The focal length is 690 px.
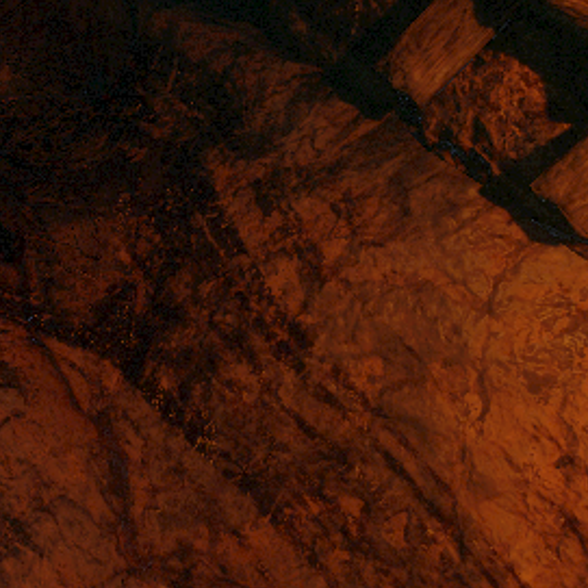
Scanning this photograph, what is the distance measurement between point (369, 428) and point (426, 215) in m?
0.83

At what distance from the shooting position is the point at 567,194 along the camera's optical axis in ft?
7.23

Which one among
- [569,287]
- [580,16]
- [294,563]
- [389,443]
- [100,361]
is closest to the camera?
[580,16]

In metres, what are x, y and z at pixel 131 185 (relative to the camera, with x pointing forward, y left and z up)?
(3.19, 0.78, 0.52)

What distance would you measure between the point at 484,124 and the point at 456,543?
4.89 ft

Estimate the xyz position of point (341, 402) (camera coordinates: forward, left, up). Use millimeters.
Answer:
(2820, -166, -400)

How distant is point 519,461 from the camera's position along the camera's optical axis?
2.52 meters

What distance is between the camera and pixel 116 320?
3136mm

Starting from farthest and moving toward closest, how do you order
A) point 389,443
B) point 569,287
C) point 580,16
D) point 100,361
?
point 100,361 > point 389,443 > point 569,287 > point 580,16

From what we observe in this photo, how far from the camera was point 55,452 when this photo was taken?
136 inches

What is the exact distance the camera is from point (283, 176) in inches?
119

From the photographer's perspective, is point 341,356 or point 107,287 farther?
point 107,287

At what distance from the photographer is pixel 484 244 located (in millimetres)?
2588

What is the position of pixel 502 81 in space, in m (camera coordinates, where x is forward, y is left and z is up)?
(2.51, -0.73, 0.77)

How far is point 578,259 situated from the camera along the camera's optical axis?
2472mm

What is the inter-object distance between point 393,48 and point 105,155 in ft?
5.07

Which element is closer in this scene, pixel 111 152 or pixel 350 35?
pixel 350 35

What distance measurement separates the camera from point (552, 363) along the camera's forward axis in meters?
2.42

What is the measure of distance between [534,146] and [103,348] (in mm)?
1977

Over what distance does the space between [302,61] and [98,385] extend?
1.81 m

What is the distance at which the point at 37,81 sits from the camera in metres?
2.98

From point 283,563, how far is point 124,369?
3.35ft

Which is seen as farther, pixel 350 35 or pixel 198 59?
pixel 198 59
